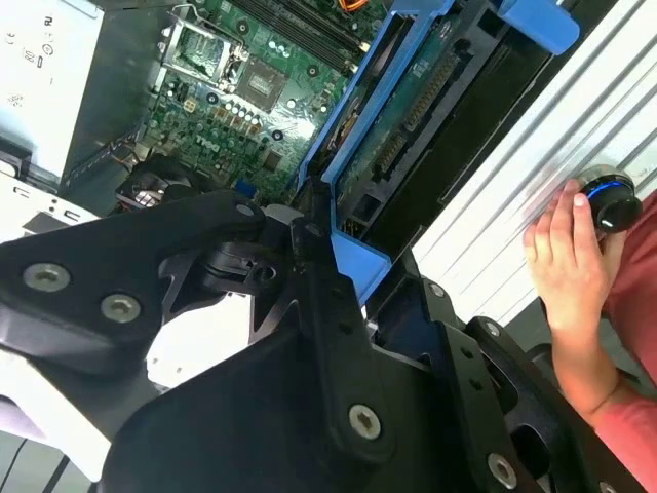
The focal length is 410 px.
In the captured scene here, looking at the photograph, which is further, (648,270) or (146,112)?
(648,270)

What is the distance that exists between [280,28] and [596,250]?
0.41 m

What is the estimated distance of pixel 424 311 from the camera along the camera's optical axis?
0.11 meters

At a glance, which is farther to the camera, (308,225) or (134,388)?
(308,225)

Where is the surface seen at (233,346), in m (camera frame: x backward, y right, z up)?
(-0.626, -0.143, -0.157)

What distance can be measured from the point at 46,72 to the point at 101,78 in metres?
0.03

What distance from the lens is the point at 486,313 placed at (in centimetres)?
57.8

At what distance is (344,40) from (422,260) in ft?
0.94

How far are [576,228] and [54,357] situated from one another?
496 mm

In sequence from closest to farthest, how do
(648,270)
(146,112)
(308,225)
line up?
(308,225) < (146,112) < (648,270)

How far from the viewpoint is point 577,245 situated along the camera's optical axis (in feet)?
1.48

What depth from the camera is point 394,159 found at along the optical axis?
0.12 meters

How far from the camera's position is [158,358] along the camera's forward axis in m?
0.64

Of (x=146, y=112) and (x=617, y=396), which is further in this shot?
(x=617, y=396)

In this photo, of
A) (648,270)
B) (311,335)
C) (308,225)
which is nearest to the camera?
(311,335)

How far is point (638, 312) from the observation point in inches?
26.41

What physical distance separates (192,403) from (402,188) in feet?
0.28

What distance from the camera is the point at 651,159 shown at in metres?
0.45

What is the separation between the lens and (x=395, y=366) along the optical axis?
87 mm

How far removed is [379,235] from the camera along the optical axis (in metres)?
0.13

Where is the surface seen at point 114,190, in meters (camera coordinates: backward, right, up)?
(-0.349, -0.183, 0.047)

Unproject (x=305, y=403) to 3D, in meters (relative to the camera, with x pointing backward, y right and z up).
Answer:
(-0.068, -0.004, -0.027)

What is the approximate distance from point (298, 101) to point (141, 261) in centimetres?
36.7
